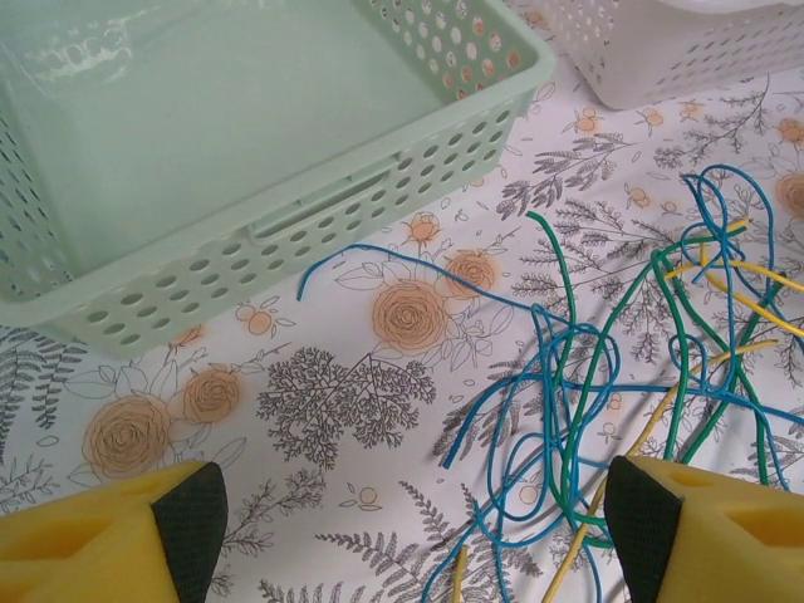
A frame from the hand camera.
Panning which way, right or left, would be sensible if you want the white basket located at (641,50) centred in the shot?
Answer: Right
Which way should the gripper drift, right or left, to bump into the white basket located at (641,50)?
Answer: Right
